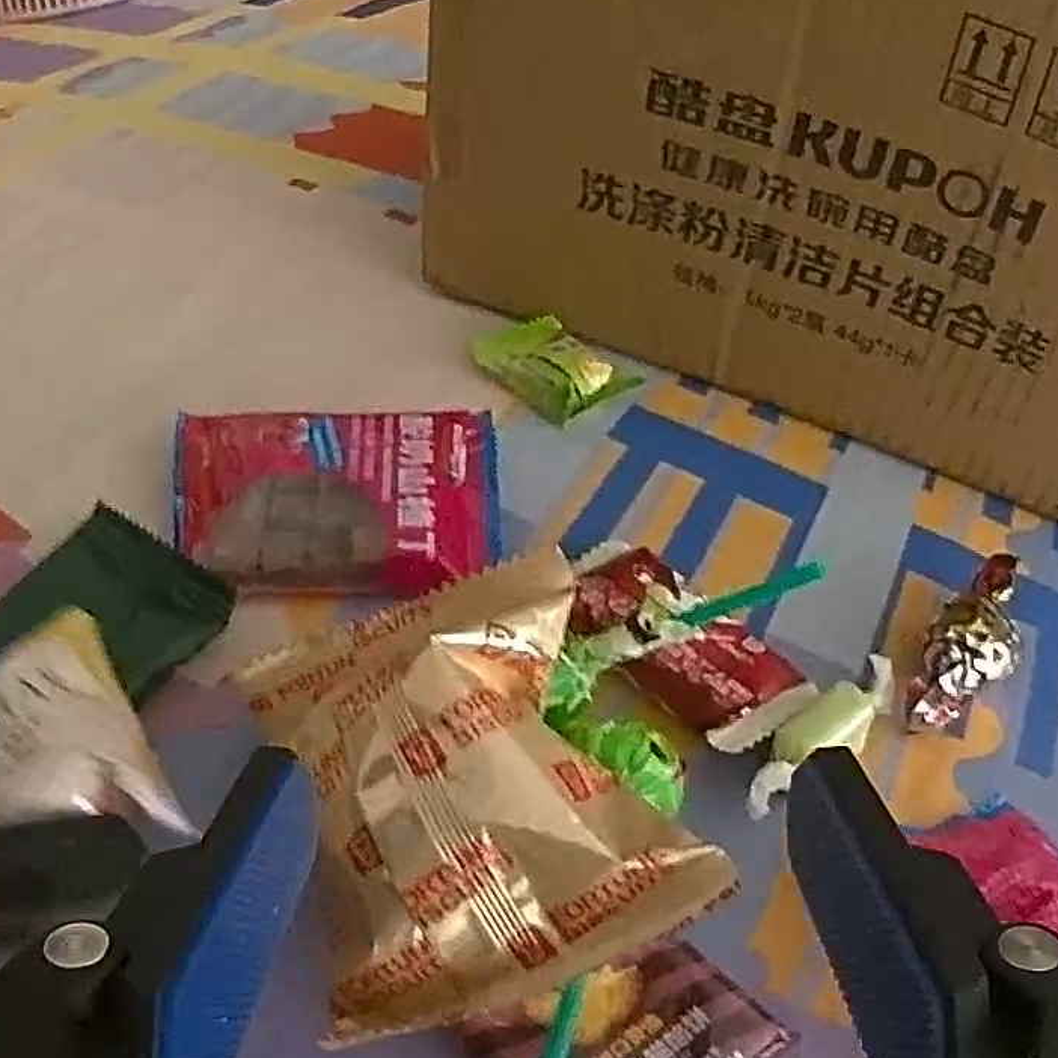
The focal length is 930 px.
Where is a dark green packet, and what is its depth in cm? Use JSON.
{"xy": [116, 599], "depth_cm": 19.1}
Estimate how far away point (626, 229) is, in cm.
24.9
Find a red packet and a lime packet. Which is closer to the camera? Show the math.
Red packet: at (335, 493), depth ≈ 21.2 cm
Lime packet: at (552, 365), depth ≈ 25.6 cm
Comparison: 21.2 < 25.6
Answer: red packet
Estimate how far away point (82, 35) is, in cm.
50.3
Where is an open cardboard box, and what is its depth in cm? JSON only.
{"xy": [838, 169], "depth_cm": 20.9}
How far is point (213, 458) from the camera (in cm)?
21.8
